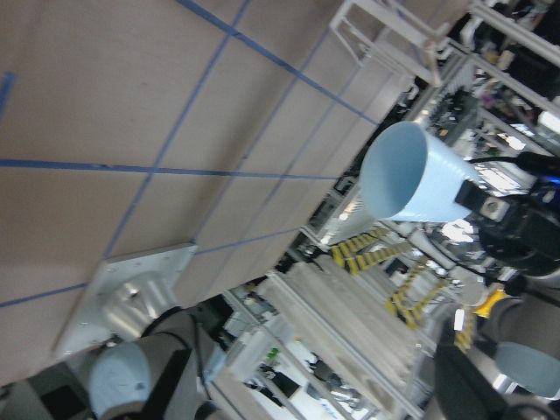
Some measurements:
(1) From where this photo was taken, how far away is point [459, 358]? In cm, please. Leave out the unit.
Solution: 13.4
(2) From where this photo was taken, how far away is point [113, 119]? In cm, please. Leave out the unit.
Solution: 50.0
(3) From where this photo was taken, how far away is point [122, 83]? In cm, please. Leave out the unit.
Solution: 47.4
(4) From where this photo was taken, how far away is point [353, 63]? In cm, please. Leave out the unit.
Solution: 90.8
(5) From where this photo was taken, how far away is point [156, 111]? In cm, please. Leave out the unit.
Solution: 54.7
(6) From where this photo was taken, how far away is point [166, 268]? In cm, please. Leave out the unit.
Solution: 87.9
